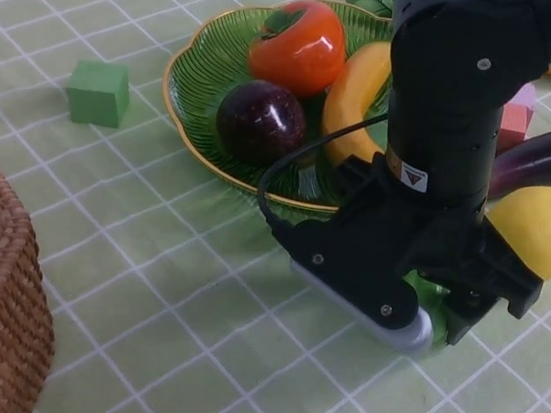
How far away does point x=377, y=313 sit from the point where this was shot? Answer: about 0.415m
What's the camera depth reading for point x=174, y=326? Answer: about 0.517m
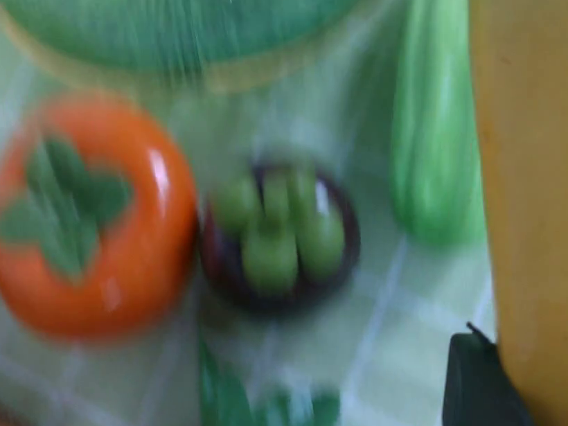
How far away does point x=311, y=247 sit from the point where this was shot? Answer: about 0.222m
What's the camera depth reading for point x=169, y=402? Answer: about 0.272m
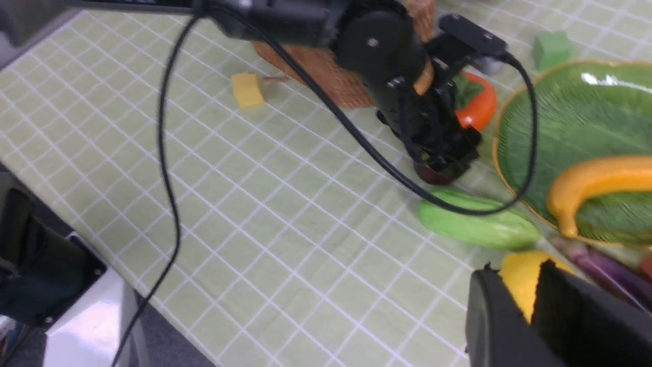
How far away does point x=344, y=192 sit from the point where this was shot? Answer: about 0.557m
What's the camera depth reading for point x=289, y=26? Answer: about 0.317m
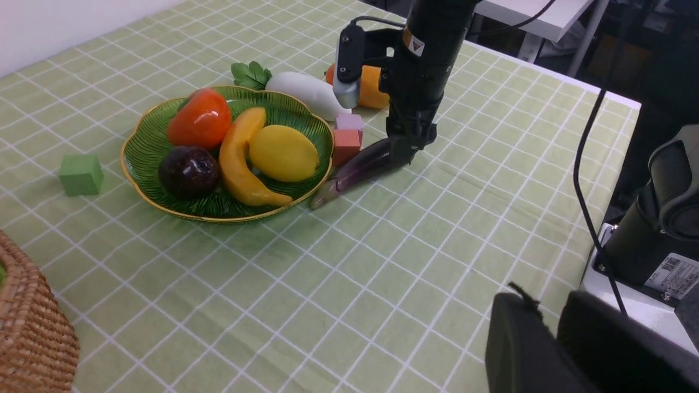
How far away does point x=378, y=209 sit from the point where this was shot? Answer: about 0.614m
What's the camera depth reading for point x=529, y=24? Answer: about 1.030m
